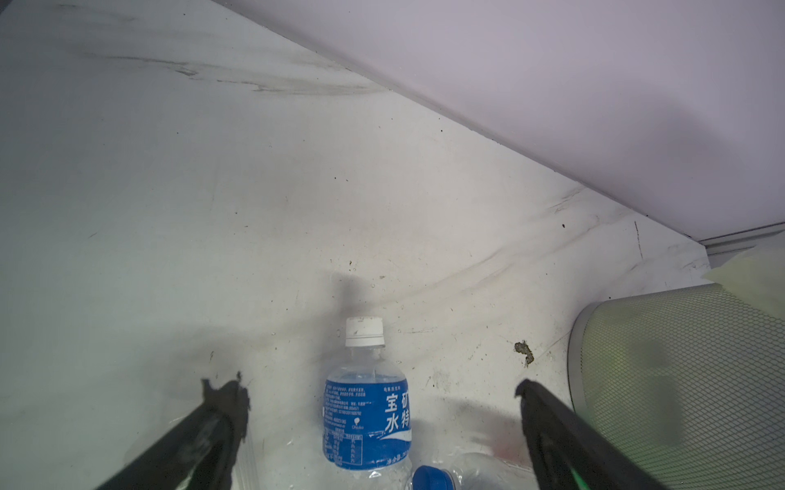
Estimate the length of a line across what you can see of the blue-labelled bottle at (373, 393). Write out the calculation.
True size ~ 6.1 cm
Edge pixels: (323, 393), (409, 393)
Size in the image = 409 - 323 = 86 px
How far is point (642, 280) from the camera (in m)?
0.47
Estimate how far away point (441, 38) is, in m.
0.32
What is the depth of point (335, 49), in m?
0.34
